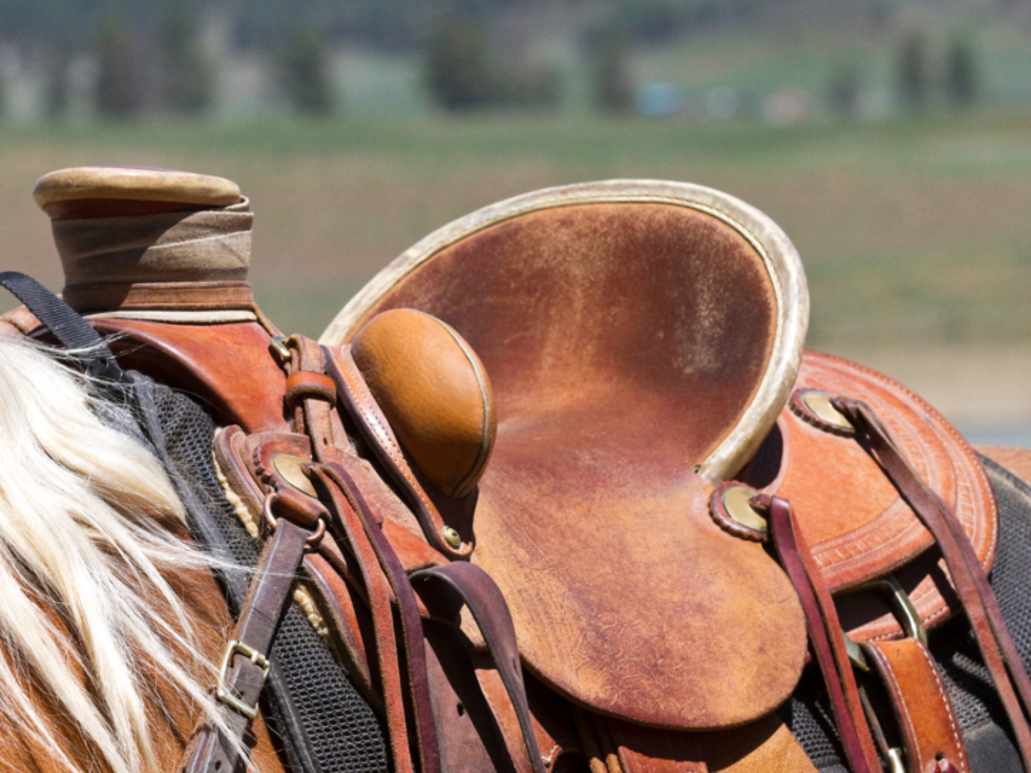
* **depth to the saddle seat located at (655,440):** 44.6 in
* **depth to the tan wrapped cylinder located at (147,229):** 40.6 in
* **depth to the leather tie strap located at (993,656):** 43.3 in
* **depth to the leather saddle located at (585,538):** 41.2 in
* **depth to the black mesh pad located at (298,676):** 36.2 in
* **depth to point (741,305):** 45.5 in
